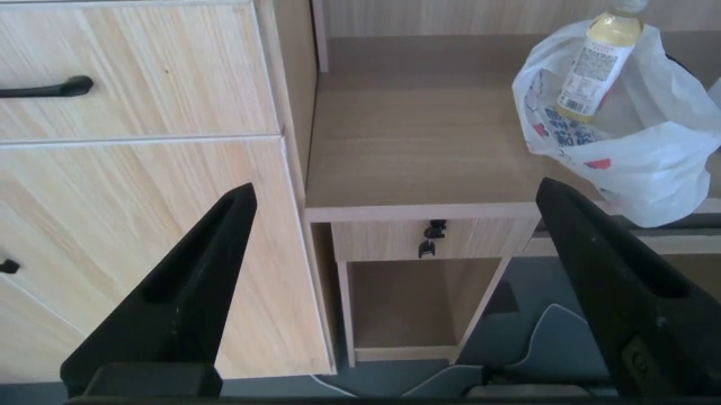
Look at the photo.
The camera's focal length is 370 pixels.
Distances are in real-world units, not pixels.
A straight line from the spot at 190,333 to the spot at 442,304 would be 1.016 metres long.
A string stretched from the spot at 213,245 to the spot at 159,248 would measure 0.522 metres.
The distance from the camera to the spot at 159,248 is 0.549 metres.
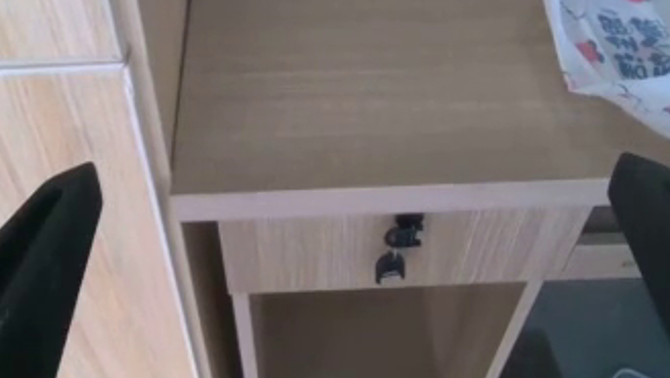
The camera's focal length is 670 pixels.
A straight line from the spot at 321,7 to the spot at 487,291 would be 0.370 metres long.
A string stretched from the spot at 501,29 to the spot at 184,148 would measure 0.308 metres.
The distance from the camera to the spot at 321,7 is 0.647 metres.
